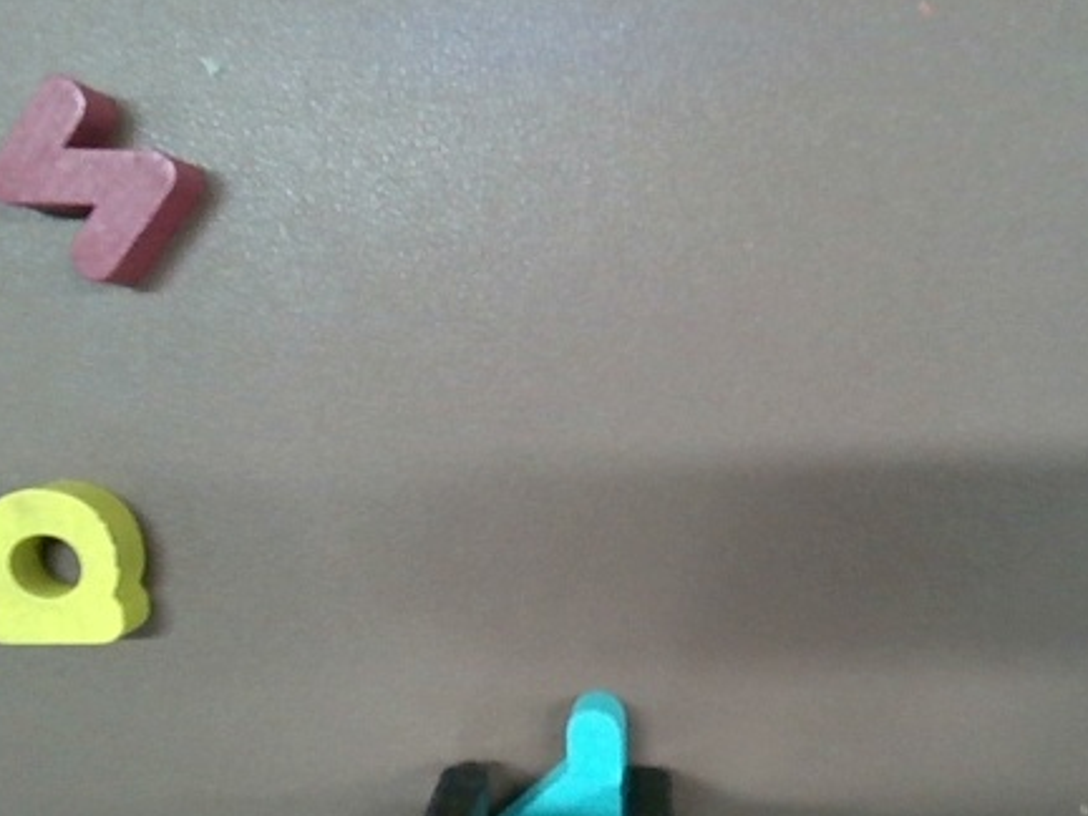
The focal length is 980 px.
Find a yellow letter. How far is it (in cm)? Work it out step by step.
Position in the image: (59, 565)
Endpoints: (53, 485), (66, 645)
Size in pixels = sqrt((66 - 53)^2 + (645 - 485)^2) = 161 px
Real size: about 2.6 cm
Depth = focal length * real size / size in pixels = 980 * 2.6 / 161 = 15.8 cm
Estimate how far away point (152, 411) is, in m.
0.15
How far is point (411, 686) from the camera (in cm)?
15.7
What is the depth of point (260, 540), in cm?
15.6
